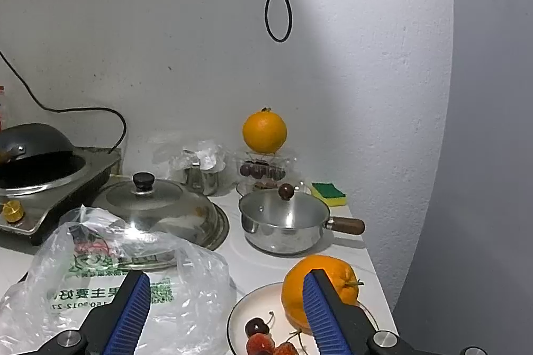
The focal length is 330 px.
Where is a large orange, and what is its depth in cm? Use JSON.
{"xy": [264, 128], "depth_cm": 65.6}
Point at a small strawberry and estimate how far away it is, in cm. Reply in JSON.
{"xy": [285, 353], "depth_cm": 30.3}
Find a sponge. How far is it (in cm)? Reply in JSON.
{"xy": [335, 195], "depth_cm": 75.7}
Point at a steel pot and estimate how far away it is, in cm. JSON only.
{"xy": [290, 236], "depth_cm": 52.8}
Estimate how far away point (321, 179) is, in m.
0.83
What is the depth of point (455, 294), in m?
0.46
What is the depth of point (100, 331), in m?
0.07
